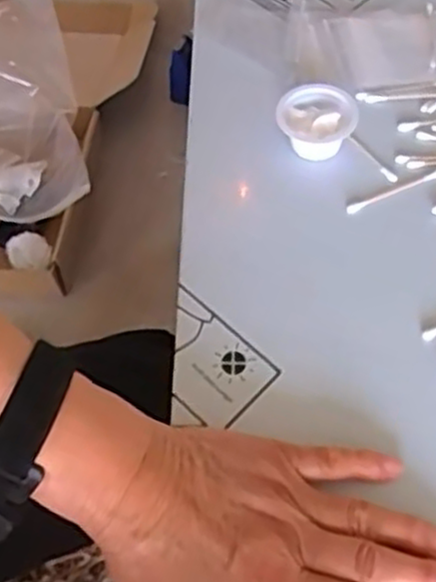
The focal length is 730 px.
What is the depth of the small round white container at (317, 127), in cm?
50.8
